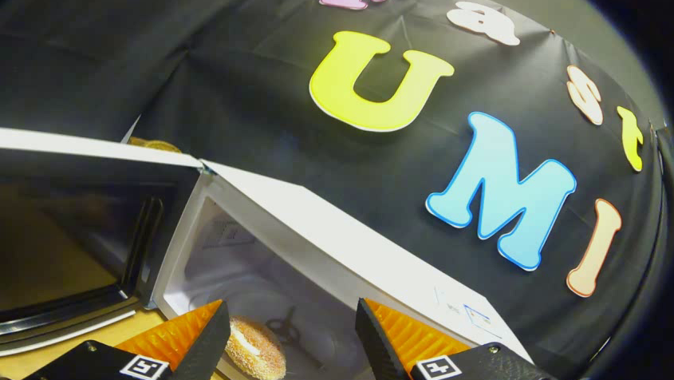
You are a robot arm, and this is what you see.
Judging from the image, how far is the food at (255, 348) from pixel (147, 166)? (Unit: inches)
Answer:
9.4 in
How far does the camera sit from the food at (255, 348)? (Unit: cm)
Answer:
22.1 cm
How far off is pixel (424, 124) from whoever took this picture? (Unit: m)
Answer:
0.562 m
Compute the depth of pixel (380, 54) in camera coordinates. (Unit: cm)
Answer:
60.6 cm
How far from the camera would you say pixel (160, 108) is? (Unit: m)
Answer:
0.656 m
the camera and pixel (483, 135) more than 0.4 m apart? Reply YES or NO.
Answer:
YES
